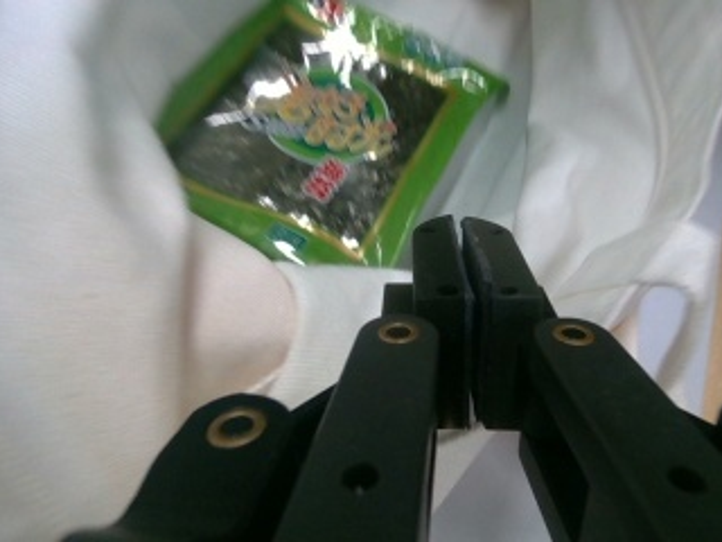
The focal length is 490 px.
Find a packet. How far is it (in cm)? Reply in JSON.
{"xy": [319, 118], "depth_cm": 19.4}
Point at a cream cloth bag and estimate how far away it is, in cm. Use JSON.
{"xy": [122, 317], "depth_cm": 10.3}
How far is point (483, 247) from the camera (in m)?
0.100
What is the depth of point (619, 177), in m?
0.181
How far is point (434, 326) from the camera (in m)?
0.085
